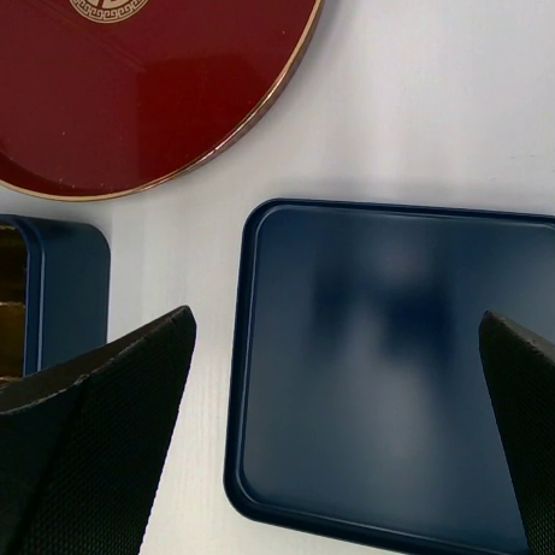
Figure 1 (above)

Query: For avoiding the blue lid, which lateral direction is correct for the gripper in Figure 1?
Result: left
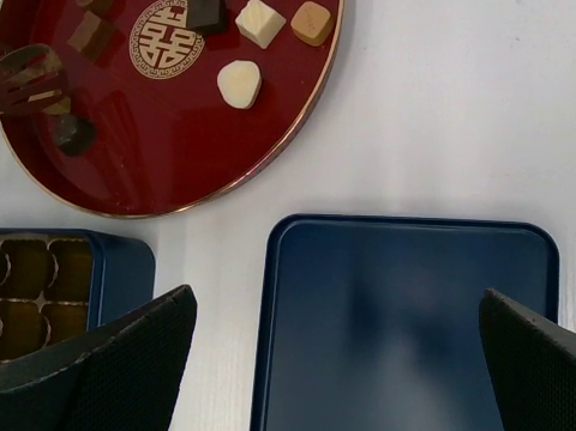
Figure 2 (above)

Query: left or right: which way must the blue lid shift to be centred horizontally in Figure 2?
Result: left
